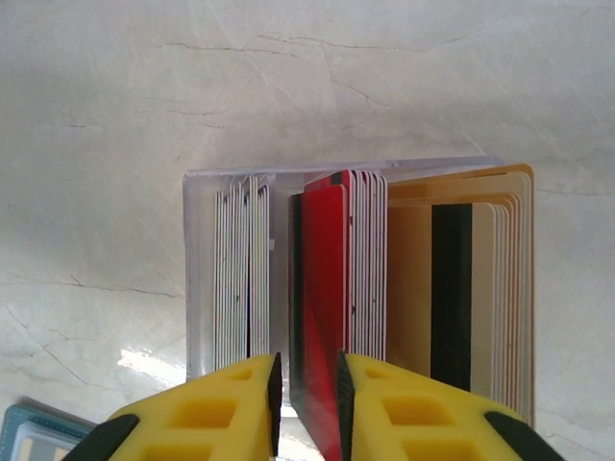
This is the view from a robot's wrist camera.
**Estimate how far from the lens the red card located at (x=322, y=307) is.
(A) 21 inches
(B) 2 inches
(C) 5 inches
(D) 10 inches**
C

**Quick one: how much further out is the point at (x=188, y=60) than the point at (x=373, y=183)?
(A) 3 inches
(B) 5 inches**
A

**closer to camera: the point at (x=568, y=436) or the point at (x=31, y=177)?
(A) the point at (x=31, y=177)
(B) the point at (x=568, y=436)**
B

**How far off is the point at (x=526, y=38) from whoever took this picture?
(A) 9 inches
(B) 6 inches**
B

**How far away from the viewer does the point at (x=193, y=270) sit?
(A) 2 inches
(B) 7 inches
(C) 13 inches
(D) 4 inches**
B

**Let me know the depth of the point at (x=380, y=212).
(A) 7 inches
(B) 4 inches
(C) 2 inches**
B

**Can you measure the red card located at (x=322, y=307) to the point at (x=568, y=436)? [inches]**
5 inches.

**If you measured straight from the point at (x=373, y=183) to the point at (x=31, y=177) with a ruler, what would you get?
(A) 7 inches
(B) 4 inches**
A

